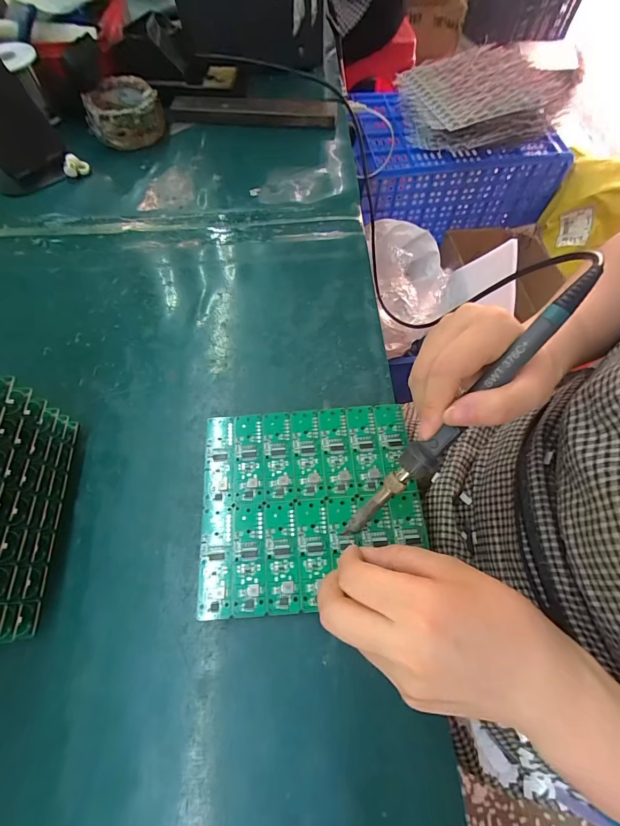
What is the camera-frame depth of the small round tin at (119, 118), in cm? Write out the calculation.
Edges: (85, 113), (165, 113)
True span parallel to the image plane ~ 9.8 cm
Span in pixels = 165 - 85 = 80 px
Focal length ~ 370 px
Distance from the camera = focal length * true span / span in pixels = 370 * 9.8 / 80 = 45.3 cm
